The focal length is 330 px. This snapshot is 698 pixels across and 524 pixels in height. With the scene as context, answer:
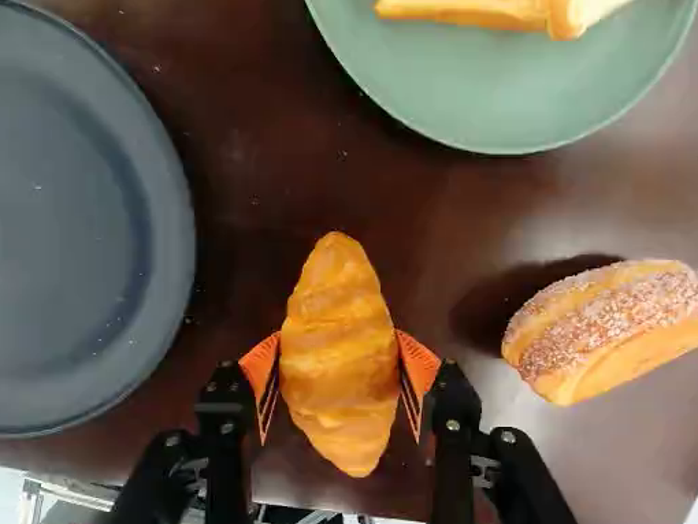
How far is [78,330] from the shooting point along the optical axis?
0.650 feet

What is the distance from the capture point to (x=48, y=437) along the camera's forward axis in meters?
0.20

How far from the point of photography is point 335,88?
208 mm

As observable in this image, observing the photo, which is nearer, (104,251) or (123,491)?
(123,491)

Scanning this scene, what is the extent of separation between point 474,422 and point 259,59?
22.1 centimetres

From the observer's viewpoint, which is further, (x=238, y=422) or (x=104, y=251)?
(x=104, y=251)

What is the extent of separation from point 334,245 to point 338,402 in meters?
0.08

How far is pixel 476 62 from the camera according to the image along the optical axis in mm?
211

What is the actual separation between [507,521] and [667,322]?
15.6 centimetres

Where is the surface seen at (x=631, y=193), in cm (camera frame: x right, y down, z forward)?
(19.7, -4.7, 23.6)

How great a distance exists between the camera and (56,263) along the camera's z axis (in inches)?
7.62

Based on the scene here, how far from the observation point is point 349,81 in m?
0.21

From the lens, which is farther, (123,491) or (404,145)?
(404,145)

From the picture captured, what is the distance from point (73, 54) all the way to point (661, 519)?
1.852ft

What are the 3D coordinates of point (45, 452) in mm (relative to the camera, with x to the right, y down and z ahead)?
(-213, 133, 205)

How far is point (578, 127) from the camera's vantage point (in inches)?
8.32

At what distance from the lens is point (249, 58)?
20.1 cm

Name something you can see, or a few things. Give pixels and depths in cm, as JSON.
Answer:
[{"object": "sugared bread roll", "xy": [620, 330], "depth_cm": 18.1}, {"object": "green plate", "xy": [490, 106], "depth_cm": 21.2}, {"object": "dark plate", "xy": [18, 215], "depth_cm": 18.9}]
